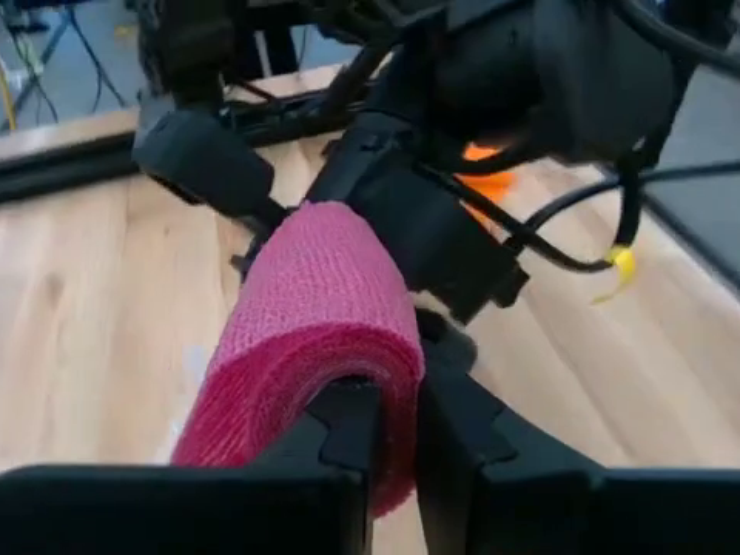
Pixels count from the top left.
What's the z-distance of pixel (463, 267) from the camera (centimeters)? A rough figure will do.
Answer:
approx. 19 cm
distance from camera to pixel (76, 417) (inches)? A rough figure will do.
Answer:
approx. 13 in
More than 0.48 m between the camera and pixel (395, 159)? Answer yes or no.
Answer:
no
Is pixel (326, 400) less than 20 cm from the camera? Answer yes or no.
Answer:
yes
